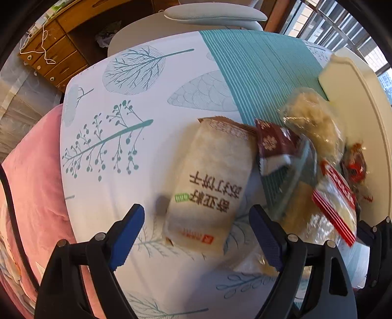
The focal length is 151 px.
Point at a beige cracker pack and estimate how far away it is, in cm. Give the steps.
Pixel: (210, 186)
Edges: (177, 173), (243, 195)
Span in pixels = √((243 − 177)² + (195 − 173)²) = 70 px
Actual span ≈ 6.0 cm
Depth = focal length × actual span / span in pixels = 151 × 6.0 / 70 = 12.9 cm
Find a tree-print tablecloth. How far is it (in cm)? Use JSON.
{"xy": [122, 117], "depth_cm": 14.4}
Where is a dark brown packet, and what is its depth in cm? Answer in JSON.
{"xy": [272, 145], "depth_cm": 11.9}
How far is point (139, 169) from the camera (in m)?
0.138
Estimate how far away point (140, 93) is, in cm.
14.8
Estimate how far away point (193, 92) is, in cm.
14.8
